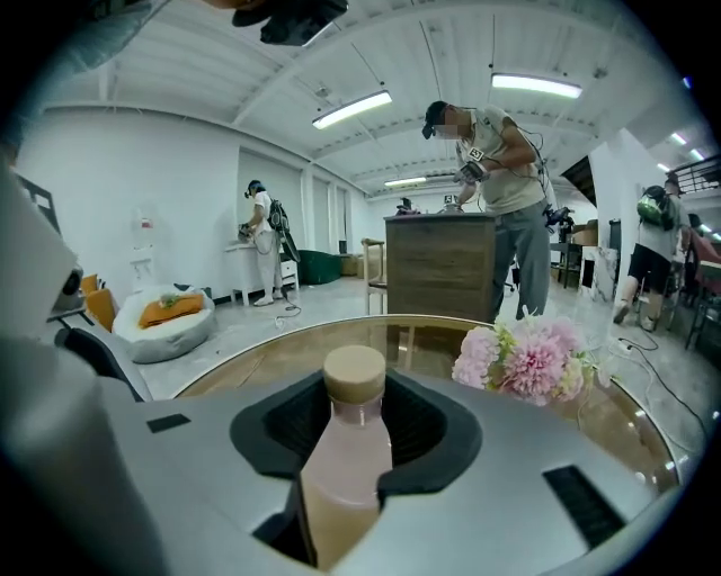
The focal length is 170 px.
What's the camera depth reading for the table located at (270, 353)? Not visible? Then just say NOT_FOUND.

27.6 cm

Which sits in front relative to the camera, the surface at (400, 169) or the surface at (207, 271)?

the surface at (207, 271)

